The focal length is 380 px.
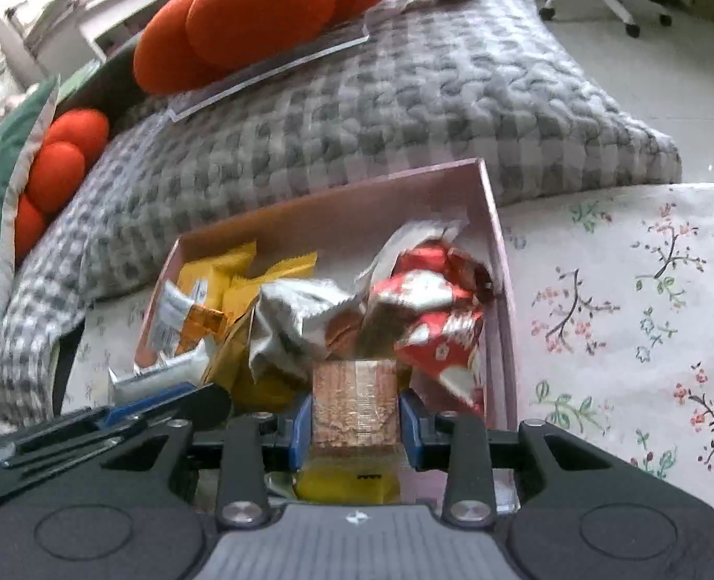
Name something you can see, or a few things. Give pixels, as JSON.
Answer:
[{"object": "clear-wrapped brown wafer block", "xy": [355, 405]}]

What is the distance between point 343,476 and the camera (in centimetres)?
13.5

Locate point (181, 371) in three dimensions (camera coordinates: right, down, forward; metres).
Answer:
(-0.096, 0.044, 0.192)

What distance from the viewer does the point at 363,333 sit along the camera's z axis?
175 millimetres

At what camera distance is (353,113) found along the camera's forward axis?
27.1 centimetres

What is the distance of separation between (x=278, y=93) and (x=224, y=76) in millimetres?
81

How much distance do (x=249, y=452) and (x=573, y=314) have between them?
0.632ft

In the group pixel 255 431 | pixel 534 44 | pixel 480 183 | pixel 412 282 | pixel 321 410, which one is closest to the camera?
pixel 255 431

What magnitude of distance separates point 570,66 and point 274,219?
0.906ft

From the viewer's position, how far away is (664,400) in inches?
5.87

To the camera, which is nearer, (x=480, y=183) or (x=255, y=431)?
(x=255, y=431)

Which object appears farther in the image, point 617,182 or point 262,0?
point 262,0

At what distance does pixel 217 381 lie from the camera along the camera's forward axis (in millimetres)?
187

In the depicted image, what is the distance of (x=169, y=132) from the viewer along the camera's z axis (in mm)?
399

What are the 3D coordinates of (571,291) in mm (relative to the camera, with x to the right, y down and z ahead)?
(127, 0, 204)

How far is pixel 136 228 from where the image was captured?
334mm

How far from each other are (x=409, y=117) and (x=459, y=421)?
8.80 inches

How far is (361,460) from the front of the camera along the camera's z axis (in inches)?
5.13
